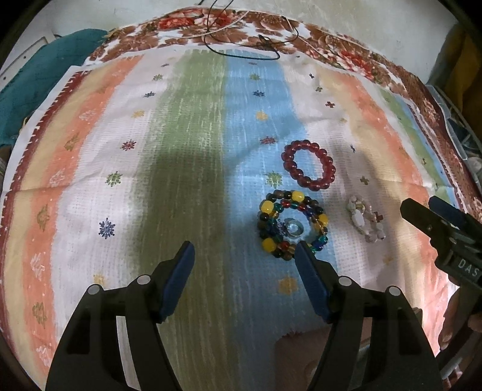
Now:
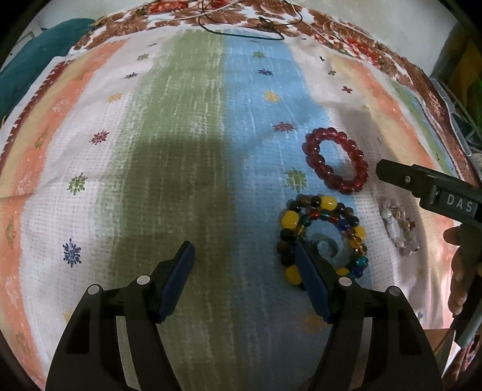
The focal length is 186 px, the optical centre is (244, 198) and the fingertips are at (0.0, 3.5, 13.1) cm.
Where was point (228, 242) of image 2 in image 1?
[223, 220]
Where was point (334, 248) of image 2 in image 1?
[301, 229]
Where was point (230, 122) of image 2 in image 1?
[228, 137]
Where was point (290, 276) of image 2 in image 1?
[266, 246]
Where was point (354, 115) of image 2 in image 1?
[331, 128]
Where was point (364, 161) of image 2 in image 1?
[333, 165]
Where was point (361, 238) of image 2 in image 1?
[323, 223]
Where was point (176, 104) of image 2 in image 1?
[188, 122]
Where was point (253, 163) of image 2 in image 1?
[243, 168]
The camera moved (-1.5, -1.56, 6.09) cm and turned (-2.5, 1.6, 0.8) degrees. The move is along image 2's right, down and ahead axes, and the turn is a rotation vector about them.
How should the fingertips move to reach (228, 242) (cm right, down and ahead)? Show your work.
Match in image 1: (223, 220)
Lens distortion: small
With the camera's turn undone = (223, 220) rotated by (2.5, -1.6, -0.8) degrees = (218, 212)
Parallax in y = 212 - 242 = -30 px
Pixels from centre = 212 - 198 = 14 px
Depth = (focal length · move down - pixels from centre · move ahead) / parallax = (186 · (-1.56) - 14 · 6.09) / (-30) = (-290.16 - 85.26) / (-30) = -375.42 / (-30) = 12.5 cm
Right of the camera = (x - centre x) · depth / focal length = (228 - 244) · 12.5 / 186 = -1.1 cm
Down from the camera = (y - centre y) · depth / focal length = (242 - 198) · 12.5 / 186 = 3.0 cm
From the fingertips = (right, down, depth) - fingertips = (-1.1, 3.0, 12.5) - (0.0, 3.5, 13.1) = (-1.1, -0.5, -0.6) cm
Between the fingers? yes
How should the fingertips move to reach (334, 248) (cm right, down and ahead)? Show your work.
Match in image 1: (301, 229)
Lens distortion: too large to triangulate
Estimated depth ≈ 13.0 cm
Right of the camera ≈ 7.1 cm
Down from the camera ≈ 4.0 cm
From the fingertips = (right, down, depth) - fingertips = (7.1, 4.0, 13.0) - (0.0, 3.5, 13.1) = (7.1, 0.5, -0.1) cm
Between the fingers? no
